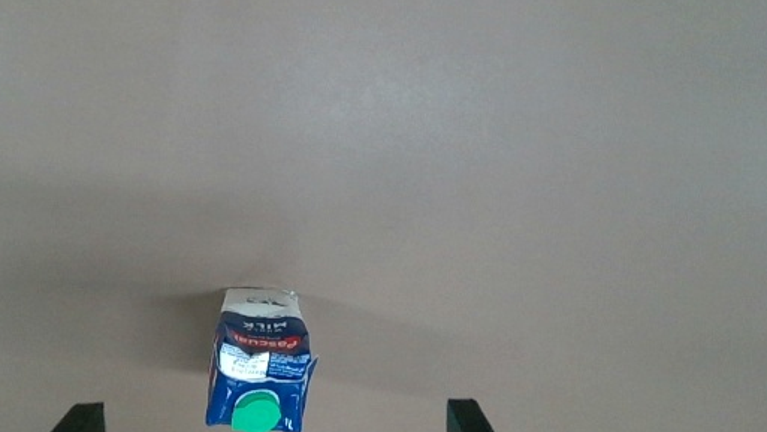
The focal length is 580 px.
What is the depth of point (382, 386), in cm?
62.8
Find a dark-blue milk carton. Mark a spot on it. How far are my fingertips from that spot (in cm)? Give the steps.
Where the fingertips would meet: at (276, 410), depth ≈ 16.4 cm
Dark-blue milk carton: at (262, 362), depth ≈ 40.8 cm
Ahead = object depth - fingertip depth = 40.8 - 16.4 = 24.4 cm
Right of the fingertips ≈ -2.6 cm
Down from the fingertips ≈ 5.5 cm
Straight-line distance = √(ahead² + right² + down²) = √(24.4² + (-2.6)² + 5.5²) = 25.1 cm
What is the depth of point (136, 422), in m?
0.62
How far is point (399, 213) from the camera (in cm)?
60.9
